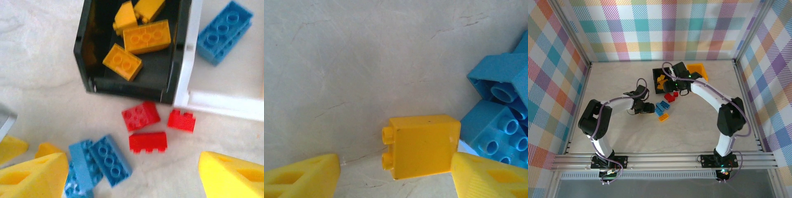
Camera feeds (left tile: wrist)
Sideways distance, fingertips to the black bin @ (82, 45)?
left by 5.7 cm

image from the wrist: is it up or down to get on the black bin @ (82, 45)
up

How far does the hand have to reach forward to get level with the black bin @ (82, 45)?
12.8 cm

